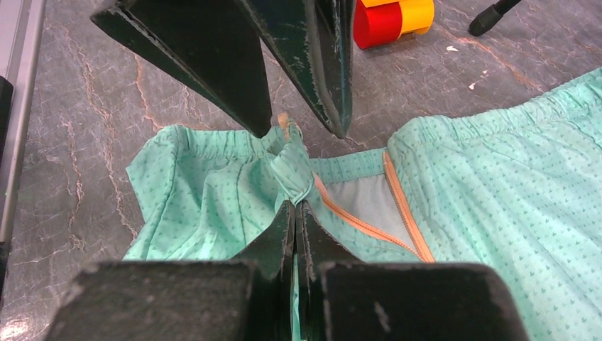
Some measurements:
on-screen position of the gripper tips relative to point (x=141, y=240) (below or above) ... above
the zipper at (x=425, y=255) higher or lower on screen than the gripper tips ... lower
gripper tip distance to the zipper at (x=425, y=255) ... 10.6 cm
